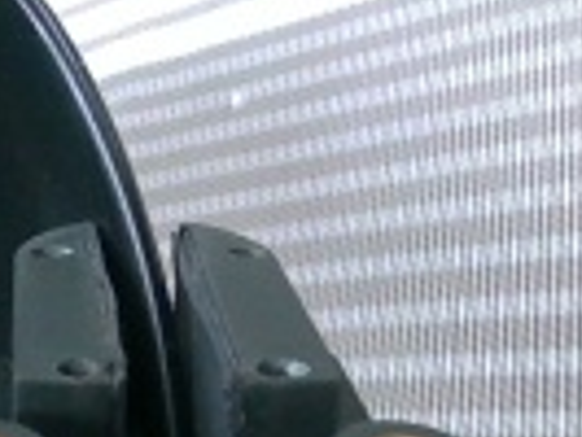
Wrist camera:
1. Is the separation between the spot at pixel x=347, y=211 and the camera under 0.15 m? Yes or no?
No.
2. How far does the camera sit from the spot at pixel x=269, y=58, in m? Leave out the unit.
0.290
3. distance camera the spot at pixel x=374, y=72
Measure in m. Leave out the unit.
0.266
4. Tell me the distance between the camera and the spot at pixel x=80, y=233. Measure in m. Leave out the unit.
0.099
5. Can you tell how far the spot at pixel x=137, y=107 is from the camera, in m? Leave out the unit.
0.311
